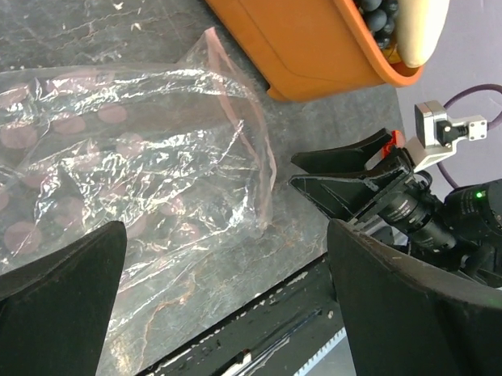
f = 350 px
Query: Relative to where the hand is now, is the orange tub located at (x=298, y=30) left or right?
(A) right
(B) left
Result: A
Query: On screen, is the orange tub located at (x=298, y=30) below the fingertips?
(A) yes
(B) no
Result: B
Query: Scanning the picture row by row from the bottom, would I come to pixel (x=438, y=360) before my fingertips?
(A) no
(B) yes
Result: B
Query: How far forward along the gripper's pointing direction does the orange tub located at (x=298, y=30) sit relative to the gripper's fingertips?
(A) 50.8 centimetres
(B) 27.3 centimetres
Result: B
